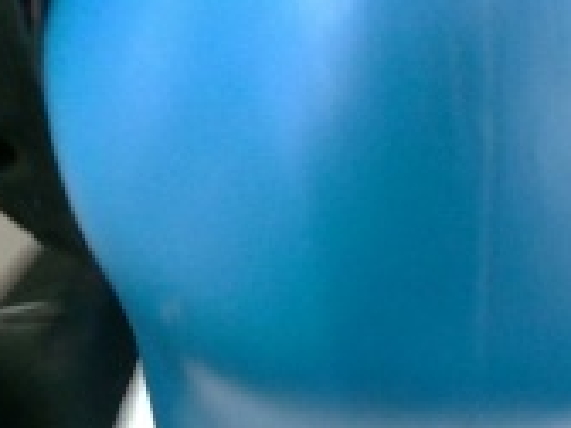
Prompt: Note to self: check how much farther the point at (x=11, y=402) is from the camera than the point at (x=562, y=134). Answer in cm. No need to be exact.
Response: 3 cm

Prompt: Note to self: check how much farther the point at (x=39, y=361) is from the camera than the point at (x=327, y=113).
[A] 1 cm
[B] 6 cm
[C] 3 cm
[D] 11 cm
Response: C

Prompt: How far is it from the point at (x=11, y=402) over to the point at (x=460, y=300)?
[A] 5 cm
[B] 3 cm
Response: A

Prompt: Estimate the camera's range to the point at (x=460, y=300).
[A] 9 cm
[B] 5 cm
Response: B

Prompt: Depth to the point at (x=446, y=273), please.
[A] 5 cm
[B] 9 cm
[C] 3 cm
[D] 14 cm
Response: A

